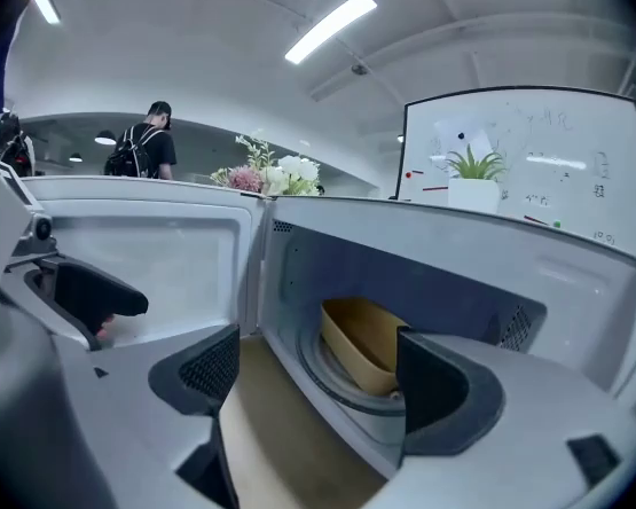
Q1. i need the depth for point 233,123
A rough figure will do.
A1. Estimated at 232 centimeters.

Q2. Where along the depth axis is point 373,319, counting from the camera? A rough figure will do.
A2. Looks like 29 centimeters.

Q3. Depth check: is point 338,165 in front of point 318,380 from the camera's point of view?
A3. no

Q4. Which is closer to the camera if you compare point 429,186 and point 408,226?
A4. Point 408,226 is in front.

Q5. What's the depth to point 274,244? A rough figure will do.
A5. Depth: 26 centimeters.

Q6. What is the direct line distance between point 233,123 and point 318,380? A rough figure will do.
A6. Estimated: 350 centimeters.

